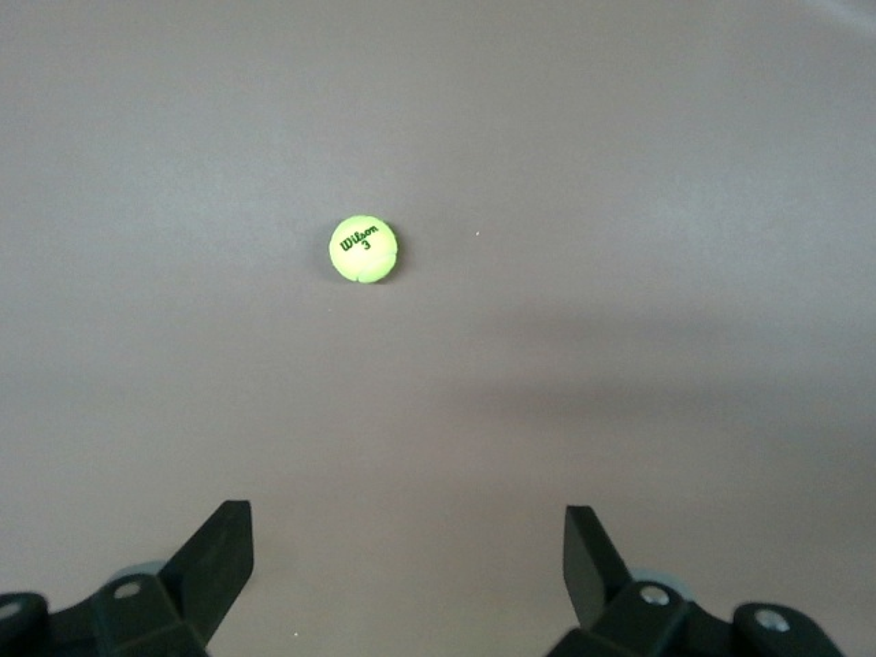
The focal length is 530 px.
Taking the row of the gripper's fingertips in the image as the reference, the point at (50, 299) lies above it.
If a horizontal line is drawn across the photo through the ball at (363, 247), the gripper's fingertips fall below it.
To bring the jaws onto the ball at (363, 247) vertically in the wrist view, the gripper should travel 12 centimeters up.
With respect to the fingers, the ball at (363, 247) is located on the left.
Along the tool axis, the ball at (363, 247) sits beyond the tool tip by 37 centimeters.
